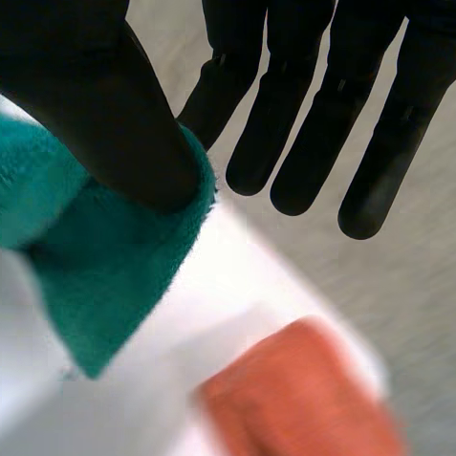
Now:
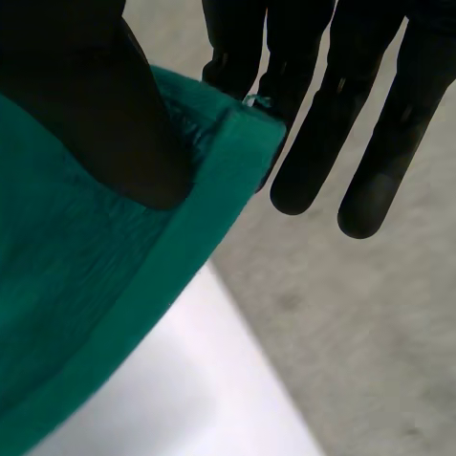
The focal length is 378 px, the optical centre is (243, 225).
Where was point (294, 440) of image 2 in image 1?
[266, 241]
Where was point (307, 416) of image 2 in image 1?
[274, 227]
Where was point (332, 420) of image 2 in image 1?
[291, 225]
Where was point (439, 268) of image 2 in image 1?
hidden
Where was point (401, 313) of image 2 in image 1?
hidden
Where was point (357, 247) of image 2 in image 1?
hidden
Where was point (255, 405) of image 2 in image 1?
[234, 224]
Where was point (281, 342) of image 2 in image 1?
hidden
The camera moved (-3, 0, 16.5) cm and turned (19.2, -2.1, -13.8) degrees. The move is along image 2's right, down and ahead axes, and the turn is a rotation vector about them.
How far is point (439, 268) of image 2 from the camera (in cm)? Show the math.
Same point in image 1: hidden, so can't triangulate
Depth by eye ≈ 44.0 cm
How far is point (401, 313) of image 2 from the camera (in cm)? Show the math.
Same point in image 1: hidden, so can't triangulate
Depth by eye ≈ 44.8 cm
